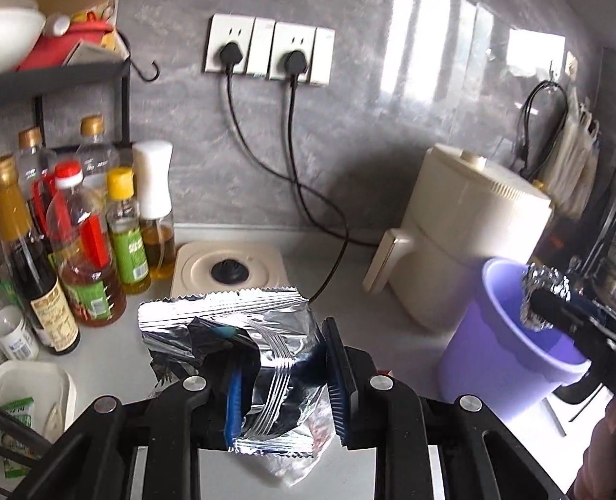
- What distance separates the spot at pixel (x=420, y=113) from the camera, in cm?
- Maybe 45.8 centimetres.
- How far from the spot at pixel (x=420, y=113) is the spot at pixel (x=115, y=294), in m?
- About 0.553 metres.
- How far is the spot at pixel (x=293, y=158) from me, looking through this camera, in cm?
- 45.0 centimetres from the camera.
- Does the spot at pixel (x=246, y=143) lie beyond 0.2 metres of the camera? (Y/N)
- Y
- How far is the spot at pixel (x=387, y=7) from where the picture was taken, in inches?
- The spot at pixel (x=387, y=7) sits about 13.3 inches away.
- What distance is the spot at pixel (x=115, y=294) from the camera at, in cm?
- It's roughly 33.3 centimetres from the lens.
